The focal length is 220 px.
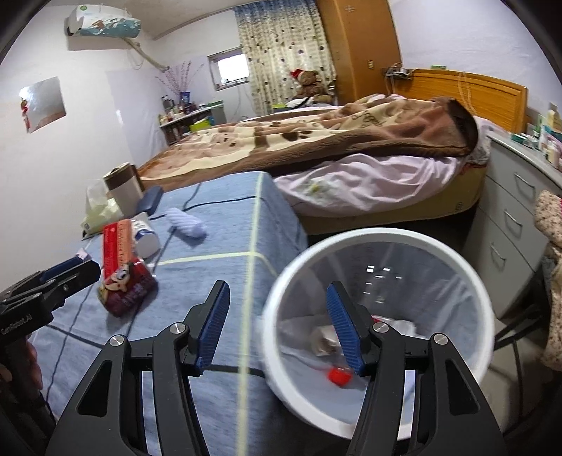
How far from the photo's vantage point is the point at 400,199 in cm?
53.2

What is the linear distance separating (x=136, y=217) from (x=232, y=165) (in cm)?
46.4

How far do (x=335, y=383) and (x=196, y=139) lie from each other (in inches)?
61.77

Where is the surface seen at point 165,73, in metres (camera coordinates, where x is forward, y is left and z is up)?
(2.013, 1.456, 2.117)

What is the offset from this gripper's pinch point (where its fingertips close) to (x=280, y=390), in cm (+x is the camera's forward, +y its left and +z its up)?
(0.7, -0.3, -8.7)

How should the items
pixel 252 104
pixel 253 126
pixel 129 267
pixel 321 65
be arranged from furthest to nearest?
pixel 252 104, pixel 321 65, pixel 253 126, pixel 129 267

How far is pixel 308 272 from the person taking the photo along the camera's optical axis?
0.817 feet

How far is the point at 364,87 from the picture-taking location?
1535mm

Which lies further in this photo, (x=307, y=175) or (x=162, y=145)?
(x=162, y=145)

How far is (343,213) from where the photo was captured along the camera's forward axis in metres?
0.584

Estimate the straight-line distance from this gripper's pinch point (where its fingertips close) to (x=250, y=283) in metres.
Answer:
0.119

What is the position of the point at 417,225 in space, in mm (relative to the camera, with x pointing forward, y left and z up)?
(923, -714, 34)

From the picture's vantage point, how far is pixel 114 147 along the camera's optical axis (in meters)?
1.447

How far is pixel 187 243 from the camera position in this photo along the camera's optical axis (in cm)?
32.7

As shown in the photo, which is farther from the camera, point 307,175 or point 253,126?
point 253,126

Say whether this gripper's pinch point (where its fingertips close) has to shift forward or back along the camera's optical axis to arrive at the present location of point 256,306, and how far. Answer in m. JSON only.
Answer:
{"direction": "forward", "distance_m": 0.090}

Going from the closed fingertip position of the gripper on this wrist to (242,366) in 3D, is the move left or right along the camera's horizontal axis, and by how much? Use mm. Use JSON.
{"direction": "left", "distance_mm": 31}

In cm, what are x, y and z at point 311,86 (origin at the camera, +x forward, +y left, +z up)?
(211.4, -42.6, 173.6)

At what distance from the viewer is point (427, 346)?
62 millimetres

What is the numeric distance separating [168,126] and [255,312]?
274.4cm

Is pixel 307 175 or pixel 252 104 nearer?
pixel 307 175

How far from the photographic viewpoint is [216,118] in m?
2.268

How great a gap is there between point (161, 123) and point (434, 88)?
2797 mm

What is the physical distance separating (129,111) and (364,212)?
235.0cm

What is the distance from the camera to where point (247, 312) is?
0.211 metres

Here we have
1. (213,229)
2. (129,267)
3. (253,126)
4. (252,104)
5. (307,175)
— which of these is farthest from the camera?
(252,104)

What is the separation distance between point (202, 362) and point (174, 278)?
0.233 m
